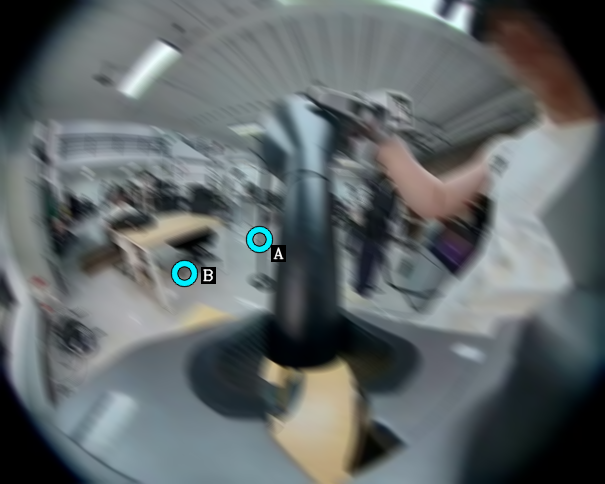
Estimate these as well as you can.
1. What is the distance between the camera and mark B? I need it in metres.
1.66 m
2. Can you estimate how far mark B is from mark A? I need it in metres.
1.76 m
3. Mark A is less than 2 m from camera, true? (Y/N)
N
